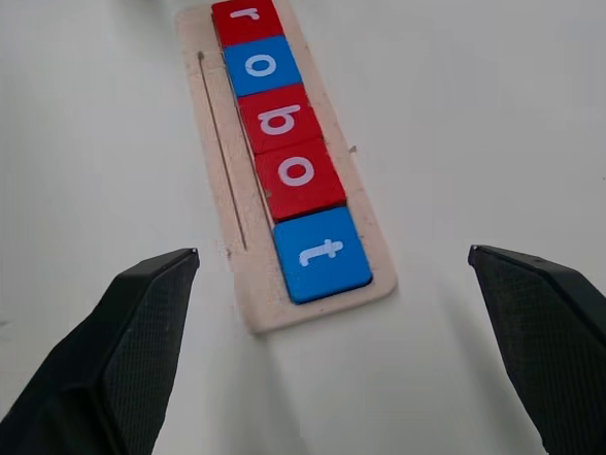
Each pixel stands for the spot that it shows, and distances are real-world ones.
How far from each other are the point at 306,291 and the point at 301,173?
4.4cm

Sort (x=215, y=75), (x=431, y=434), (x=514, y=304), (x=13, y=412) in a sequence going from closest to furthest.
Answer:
(x=13, y=412)
(x=514, y=304)
(x=431, y=434)
(x=215, y=75)

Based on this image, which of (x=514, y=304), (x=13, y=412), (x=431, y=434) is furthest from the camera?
(x=431, y=434)

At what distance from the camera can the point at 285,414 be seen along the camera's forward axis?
0.14 m

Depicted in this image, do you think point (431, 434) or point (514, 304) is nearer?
point (514, 304)

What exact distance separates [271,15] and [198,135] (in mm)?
65

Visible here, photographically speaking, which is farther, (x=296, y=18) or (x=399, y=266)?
(x=296, y=18)

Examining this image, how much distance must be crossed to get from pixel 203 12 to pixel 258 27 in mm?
40

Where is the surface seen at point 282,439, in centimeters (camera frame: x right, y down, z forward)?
(-0.7, 7.1, 13.6)

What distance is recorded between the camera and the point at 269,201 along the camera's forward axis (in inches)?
5.95

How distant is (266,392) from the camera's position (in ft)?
0.46

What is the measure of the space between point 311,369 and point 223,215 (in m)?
0.07

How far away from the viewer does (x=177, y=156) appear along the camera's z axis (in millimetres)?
174

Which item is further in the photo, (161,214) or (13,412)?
(161,214)

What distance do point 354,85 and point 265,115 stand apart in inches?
2.00

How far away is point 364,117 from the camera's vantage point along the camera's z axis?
0.599 ft

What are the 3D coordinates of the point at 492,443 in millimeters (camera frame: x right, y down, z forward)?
(63, 72, 136)

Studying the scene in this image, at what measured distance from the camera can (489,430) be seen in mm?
137

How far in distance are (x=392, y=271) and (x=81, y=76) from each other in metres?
0.17

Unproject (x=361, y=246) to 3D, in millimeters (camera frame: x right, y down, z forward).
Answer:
(21, 7, 150)

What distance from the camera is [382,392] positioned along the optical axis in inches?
5.55

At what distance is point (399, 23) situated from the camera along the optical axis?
0.20 meters

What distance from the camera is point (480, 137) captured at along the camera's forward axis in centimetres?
18.0
